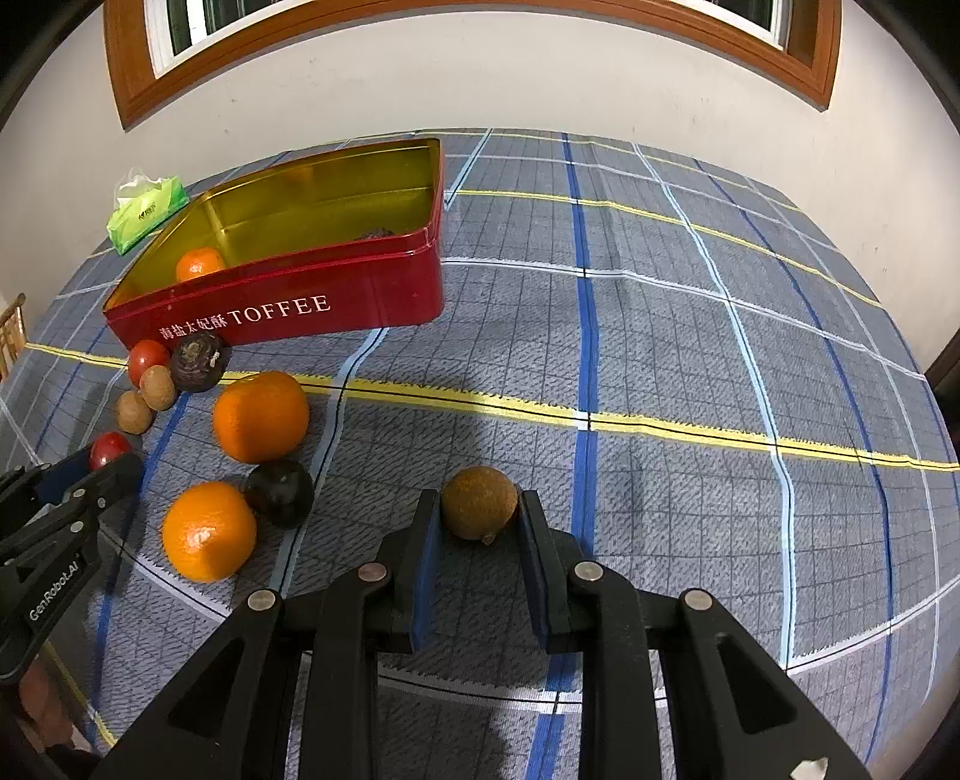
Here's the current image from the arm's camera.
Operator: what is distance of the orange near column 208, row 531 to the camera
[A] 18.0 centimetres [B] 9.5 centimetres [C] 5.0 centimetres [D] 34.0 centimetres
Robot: B
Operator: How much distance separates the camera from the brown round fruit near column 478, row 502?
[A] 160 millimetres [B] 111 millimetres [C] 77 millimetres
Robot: B
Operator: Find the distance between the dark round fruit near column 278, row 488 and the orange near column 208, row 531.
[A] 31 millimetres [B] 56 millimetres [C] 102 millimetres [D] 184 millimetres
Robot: A
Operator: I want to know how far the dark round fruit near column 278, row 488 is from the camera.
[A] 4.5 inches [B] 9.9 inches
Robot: A
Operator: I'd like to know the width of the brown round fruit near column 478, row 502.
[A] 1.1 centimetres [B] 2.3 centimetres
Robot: B
